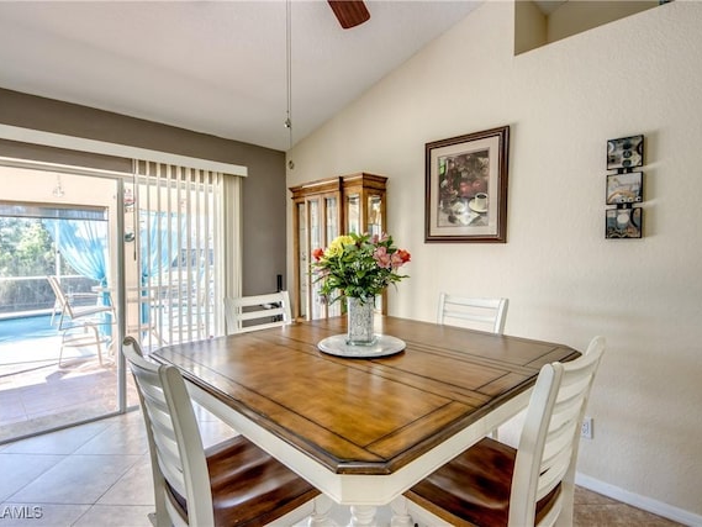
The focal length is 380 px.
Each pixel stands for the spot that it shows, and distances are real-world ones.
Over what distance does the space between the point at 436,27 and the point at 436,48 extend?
5.4 inches

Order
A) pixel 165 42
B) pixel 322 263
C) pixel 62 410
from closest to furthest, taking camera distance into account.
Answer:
pixel 322 263 → pixel 165 42 → pixel 62 410

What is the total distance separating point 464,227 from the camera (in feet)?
8.67

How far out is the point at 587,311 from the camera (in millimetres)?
2154

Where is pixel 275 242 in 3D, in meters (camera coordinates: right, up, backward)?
(-0.78, 0.22, -3.96)

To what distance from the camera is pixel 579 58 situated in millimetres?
2137

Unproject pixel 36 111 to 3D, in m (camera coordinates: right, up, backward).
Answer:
(-2.05, 0.99, -2.49)

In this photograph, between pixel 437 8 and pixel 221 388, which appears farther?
pixel 437 8

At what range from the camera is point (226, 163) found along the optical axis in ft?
11.6

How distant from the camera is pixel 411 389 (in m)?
1.22

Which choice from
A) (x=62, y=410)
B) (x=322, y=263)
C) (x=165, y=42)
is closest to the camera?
(x=322, y=263)

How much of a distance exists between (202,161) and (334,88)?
1276mm

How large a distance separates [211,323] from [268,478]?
2415 millimetres

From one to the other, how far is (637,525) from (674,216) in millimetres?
1517

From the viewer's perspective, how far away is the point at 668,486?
1.90 meters

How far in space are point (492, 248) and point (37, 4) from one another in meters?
2.85

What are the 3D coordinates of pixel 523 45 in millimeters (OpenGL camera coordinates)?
(1114, 1409, -2454)

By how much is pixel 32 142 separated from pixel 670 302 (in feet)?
12.5

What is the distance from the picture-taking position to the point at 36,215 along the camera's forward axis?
106 inches

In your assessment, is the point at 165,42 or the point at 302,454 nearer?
the point at 302,454

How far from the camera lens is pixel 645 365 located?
198cm

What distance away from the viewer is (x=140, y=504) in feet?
6.55
